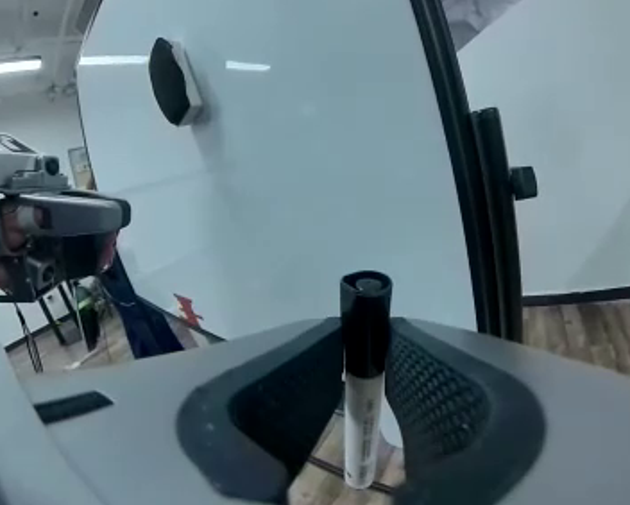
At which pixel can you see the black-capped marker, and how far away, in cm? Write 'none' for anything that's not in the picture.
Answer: (362, 355), 11 centimeters
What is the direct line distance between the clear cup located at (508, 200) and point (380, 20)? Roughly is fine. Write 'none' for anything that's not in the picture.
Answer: none
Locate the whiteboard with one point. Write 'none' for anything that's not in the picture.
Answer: (303, 99)
